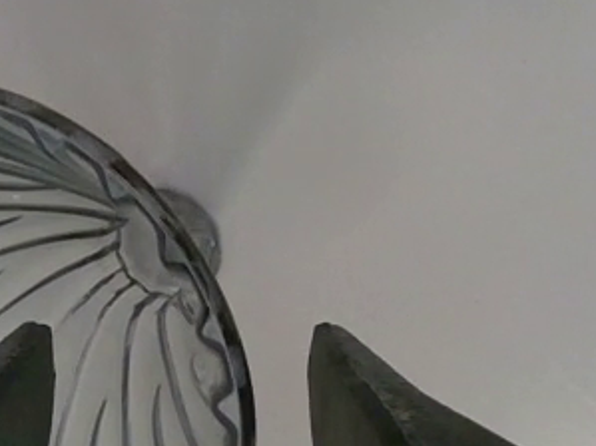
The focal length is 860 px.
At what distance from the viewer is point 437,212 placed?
20.4 centimetres

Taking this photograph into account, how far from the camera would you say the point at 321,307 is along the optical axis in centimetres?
22.0

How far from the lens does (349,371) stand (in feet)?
0.38

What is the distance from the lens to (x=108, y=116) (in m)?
0.22

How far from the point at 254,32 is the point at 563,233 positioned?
0.274 ft

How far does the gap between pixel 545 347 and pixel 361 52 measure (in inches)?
3.15

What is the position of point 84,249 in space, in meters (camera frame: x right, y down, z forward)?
(-0.047, 0.006, 0.184)

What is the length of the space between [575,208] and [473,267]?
26mm

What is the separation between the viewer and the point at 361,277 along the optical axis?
215 millimetres

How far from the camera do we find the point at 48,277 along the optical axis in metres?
0.18

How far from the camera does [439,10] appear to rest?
0.19m

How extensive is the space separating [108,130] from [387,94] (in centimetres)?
7.4

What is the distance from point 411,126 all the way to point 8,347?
11.1cm

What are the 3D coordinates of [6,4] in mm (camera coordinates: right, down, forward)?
(-78, -58, 222)

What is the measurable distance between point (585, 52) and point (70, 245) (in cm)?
11.5

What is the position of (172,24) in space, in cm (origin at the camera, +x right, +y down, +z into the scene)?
(-3.1, -4.9, 21.0)

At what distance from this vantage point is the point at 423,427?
0.320 ft

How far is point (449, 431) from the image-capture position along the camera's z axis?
97mm
